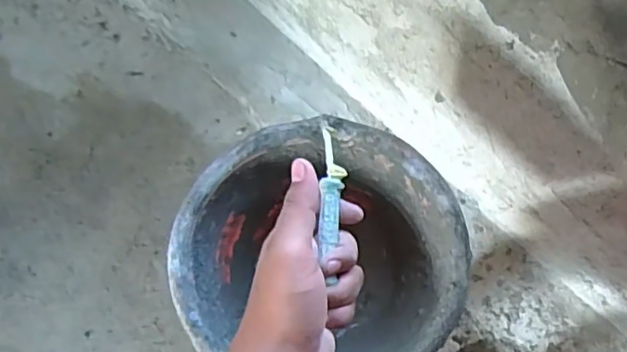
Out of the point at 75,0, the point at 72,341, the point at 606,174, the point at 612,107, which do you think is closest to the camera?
the point at 612,107

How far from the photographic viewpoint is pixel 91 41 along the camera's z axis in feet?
4.649

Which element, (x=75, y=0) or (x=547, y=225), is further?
(x=75, y=0)

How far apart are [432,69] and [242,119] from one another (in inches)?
24.06

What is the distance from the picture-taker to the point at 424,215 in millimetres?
620

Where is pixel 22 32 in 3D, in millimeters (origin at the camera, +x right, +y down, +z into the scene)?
(-652, -322, 1415)

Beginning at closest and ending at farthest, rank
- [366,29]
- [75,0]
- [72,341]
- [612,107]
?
[612,107] < [366,29] < [72,341] < [75,0]

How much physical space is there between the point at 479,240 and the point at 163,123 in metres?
0.777

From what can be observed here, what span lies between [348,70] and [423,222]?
0.648 metres

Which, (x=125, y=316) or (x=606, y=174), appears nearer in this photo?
(x=606, y=174)

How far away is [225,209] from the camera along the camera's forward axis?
635 mm

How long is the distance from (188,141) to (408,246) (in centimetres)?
80.0

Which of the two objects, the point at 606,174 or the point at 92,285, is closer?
the point at 606,174

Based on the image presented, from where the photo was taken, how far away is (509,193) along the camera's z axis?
3.445ft

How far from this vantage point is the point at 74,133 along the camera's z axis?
1.376 m

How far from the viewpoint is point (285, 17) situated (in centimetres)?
123.3

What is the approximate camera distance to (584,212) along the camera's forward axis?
848 mm

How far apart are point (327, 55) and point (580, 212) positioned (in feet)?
2.030

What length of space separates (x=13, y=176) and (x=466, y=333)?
1083 millimetres

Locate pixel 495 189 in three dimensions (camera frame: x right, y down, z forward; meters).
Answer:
(0.357, 0.025, 1.081)

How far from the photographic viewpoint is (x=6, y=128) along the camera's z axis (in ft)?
4.502

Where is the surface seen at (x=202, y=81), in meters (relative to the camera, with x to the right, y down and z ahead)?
(-0.253, -0.219, 1.392)

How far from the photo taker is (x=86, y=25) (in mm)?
1426
